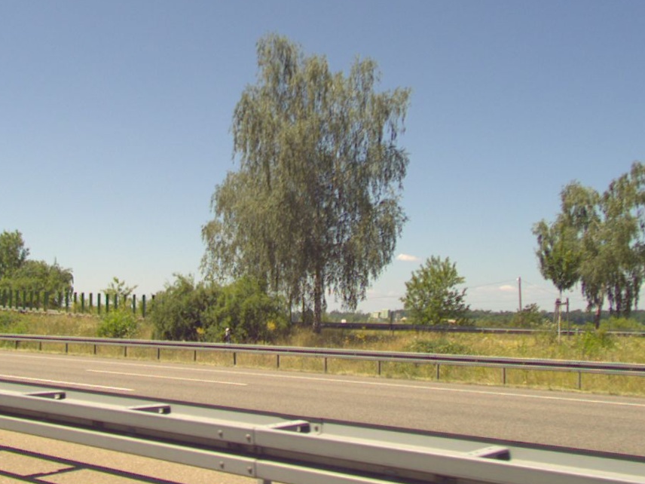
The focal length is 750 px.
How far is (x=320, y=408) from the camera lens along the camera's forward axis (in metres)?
13.5

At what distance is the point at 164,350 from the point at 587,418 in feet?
61.9

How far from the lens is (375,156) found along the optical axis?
116 feet

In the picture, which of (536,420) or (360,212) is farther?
(360,212)

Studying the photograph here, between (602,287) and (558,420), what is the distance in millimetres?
31429

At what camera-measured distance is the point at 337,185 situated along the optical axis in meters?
35.1

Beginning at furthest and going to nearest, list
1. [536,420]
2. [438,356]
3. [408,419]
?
[438,356]
[536,420]
[408,419]

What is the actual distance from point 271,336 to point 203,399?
1956 cm

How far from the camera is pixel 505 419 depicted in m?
12.8

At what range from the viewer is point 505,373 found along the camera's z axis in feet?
83.6

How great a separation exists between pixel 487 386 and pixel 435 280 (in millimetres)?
21553

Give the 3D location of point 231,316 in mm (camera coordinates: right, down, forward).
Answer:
(-4154, 3281, 34143)

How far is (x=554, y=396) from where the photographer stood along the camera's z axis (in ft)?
63.8

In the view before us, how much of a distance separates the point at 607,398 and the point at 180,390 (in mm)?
10576

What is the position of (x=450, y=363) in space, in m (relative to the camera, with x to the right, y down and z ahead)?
(3.71, 3.51, 23.16)

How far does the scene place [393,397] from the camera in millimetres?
16839

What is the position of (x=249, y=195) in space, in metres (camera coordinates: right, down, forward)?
(-3.60, -2.21, 37.03)

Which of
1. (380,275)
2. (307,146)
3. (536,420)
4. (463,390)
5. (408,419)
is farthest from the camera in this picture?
(380,275)

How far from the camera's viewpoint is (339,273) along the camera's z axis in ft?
111

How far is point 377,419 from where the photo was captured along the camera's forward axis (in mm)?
12068

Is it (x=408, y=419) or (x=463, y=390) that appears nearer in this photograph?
(x=408, y=419)

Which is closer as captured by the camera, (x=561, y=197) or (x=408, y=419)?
(x=408, y=419)

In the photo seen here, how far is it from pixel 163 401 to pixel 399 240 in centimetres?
2479
